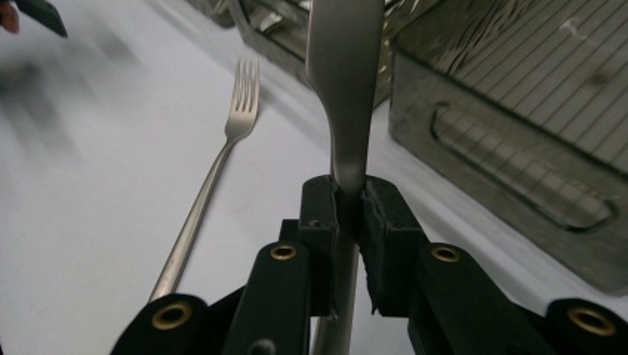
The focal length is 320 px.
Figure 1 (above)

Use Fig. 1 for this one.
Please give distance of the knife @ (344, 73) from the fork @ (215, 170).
Around 17.0 cm

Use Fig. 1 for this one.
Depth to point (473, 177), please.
Around 17.4 cm

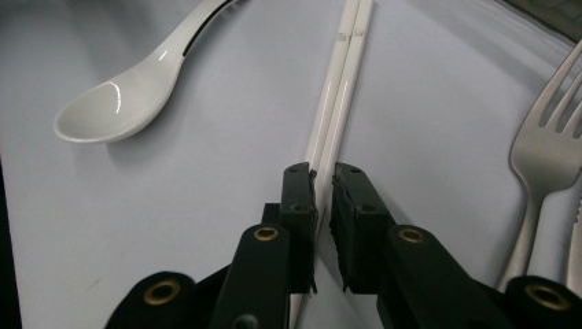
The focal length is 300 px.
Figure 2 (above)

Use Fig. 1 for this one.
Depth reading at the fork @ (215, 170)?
Around 23.1 cm

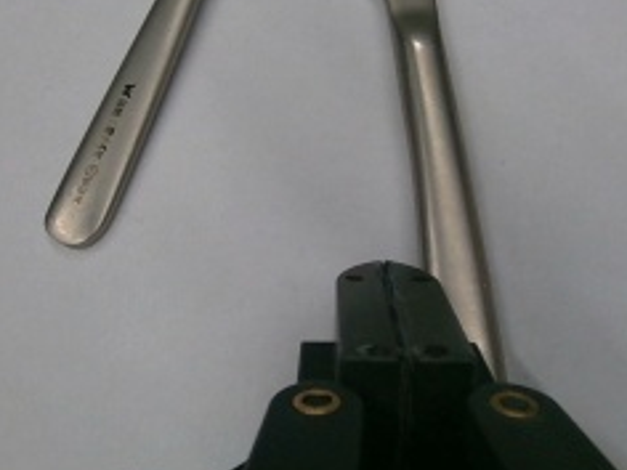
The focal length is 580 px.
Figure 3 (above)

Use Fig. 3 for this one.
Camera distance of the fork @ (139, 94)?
Around 13.3 cm

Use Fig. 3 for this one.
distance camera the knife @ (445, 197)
Around 11.6 cm

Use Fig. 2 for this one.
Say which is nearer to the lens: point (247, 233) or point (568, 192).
Point (247, 233)

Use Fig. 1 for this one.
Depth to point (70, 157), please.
Around 26.5 cm

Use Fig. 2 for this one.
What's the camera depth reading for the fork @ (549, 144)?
Around 11.6 cm

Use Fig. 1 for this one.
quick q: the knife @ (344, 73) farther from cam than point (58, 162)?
Nope

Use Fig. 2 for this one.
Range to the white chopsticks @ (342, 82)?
Around 14.5 cm

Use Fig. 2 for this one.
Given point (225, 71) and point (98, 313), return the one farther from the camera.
Point (225, 71)

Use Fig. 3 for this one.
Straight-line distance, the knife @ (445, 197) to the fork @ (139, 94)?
Around 7.2 cm

